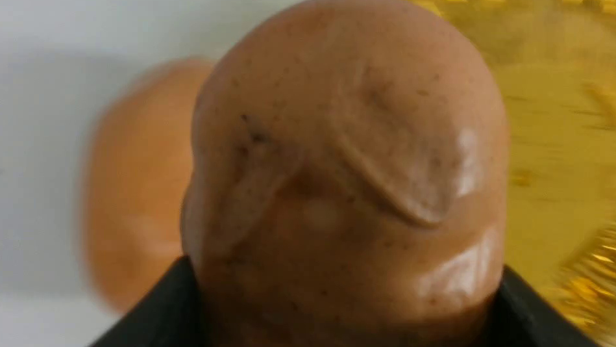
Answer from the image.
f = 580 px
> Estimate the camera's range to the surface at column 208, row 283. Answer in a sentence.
The range from the camera to the surface at column 208, row 283 is 98 mm.
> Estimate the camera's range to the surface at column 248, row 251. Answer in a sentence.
The range from the camera to the surface at column 248, row 251 is 92 mm.
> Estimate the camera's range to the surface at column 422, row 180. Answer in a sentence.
The range from the camera to the surface at column 422, row 180 is 86 mm.
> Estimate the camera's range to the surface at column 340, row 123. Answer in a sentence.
The range from the camera to the surface at column 340, row 123 is 85 mm.
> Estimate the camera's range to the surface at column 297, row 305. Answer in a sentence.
The range from the camera to the surface at column 297, row 305 is 90 mm.
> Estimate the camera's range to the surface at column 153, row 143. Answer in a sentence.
The range from the camera to the surface at column 153, row 143 is 238 mm.
